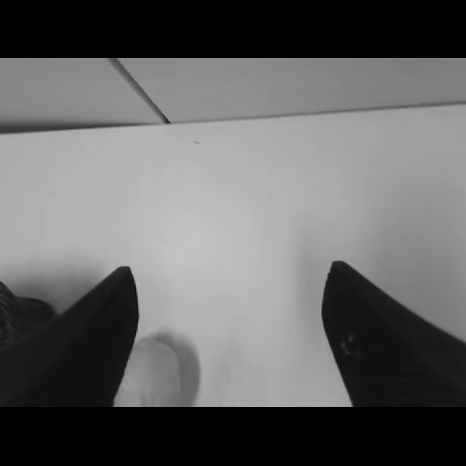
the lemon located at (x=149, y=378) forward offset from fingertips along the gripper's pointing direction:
4.4 inches
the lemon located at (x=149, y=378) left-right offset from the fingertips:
left: 2.5 inches
